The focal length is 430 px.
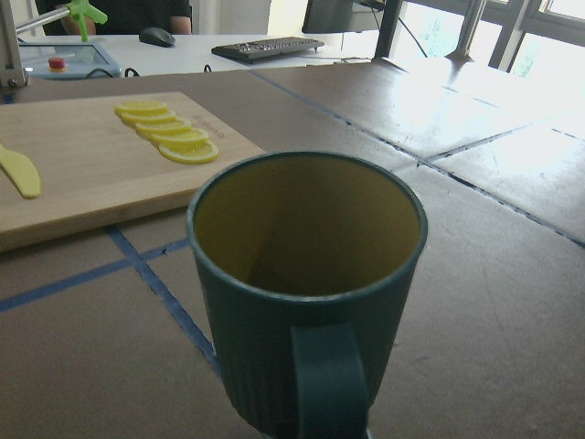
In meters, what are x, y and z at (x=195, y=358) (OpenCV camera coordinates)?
(-0.071, 0.100, 0.310)

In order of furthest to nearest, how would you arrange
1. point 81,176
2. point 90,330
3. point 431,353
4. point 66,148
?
point 66,148, point 81,176, point 431,353, point 90,330

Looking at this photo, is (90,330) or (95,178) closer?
(90,330)

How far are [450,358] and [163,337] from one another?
232 millimetres

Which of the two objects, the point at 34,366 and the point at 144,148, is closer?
the point at 34,366

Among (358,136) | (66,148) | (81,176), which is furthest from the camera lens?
(358,136)

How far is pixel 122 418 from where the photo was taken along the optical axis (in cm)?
26.2

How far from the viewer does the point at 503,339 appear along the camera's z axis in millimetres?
384

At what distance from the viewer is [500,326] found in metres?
0.400

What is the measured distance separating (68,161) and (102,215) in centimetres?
9.9

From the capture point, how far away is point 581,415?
0.324 m

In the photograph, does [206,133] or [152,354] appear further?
[206,133]

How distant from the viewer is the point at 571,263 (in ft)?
1.693

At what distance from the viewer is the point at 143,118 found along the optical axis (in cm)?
52.7

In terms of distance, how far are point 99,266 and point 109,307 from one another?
4.8cm

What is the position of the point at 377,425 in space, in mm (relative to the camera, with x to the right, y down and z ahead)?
(58, 139, 290)

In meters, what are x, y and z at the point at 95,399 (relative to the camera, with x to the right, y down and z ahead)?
(-0.125, 0.112, 0.269)

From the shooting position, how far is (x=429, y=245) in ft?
1.641

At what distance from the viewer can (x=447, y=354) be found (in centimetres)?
35.6

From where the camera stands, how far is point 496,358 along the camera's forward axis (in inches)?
14.23

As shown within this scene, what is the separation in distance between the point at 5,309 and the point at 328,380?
0.905 ft

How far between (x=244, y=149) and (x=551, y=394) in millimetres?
396

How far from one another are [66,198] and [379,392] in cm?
33.0
